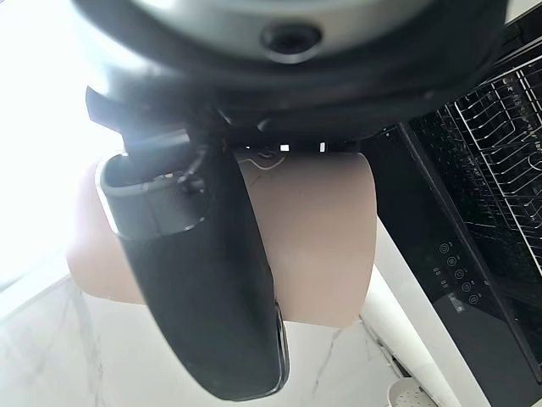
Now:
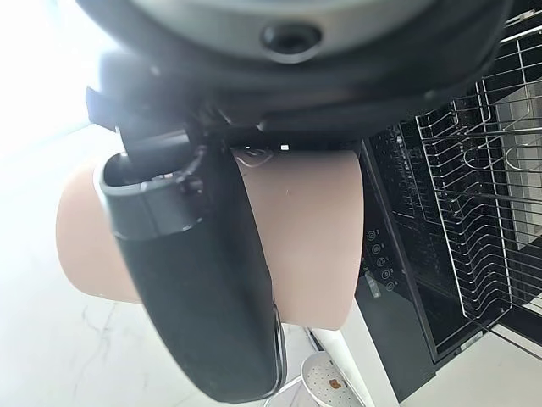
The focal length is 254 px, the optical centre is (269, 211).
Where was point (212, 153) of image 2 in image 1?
on the gripper
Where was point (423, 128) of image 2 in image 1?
[479, 140]
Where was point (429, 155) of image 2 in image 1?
[491, 164]
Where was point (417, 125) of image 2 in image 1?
[472, 137]
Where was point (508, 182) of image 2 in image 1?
out of view
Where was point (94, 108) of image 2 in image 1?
on the gripper
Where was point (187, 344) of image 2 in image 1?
on the gripper
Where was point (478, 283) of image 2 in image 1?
out of view
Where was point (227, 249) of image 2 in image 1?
on the gripper
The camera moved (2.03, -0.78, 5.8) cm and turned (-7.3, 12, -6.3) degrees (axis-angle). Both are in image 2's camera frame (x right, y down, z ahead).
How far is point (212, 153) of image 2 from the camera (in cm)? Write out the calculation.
In image 1: it moves with the camera, so can't triangulate
Depth by eye ≈ 5.9 cm
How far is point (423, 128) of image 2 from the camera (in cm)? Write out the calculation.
In image 1: (479, 140)
Lens distortion: small
Without the rotation = (479, 140) rotated by (7.3, -12, 6.3) degrees = (414, 135)
Parallax in x = 414 - 423 = -9 px, too small to triangulate
Depth by eye ≈ 36.7 cm
